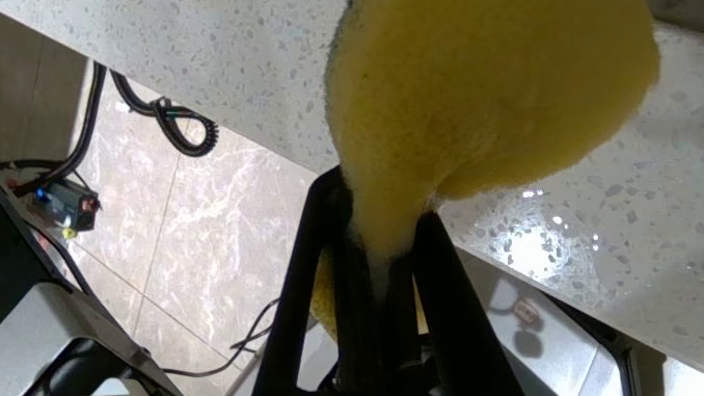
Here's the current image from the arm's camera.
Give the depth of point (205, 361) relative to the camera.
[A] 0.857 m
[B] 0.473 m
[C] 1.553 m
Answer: [C] 1.553 m
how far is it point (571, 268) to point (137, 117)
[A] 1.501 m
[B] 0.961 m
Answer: [A] 1.501 m
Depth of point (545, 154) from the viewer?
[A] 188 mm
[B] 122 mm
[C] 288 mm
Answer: [B] 122 mm
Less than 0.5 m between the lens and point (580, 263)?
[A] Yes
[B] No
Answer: [A] Yes
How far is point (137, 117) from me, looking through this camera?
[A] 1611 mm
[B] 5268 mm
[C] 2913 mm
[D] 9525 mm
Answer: [A] 1611 mm
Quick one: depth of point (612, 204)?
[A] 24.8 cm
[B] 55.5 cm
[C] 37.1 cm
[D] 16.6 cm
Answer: [A] 24.8 cm
